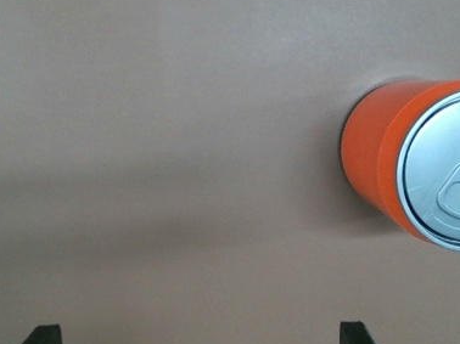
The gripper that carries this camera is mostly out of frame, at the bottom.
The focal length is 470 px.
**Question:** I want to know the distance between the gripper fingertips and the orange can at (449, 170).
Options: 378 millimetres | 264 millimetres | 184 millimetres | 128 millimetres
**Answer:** 378 millimetres

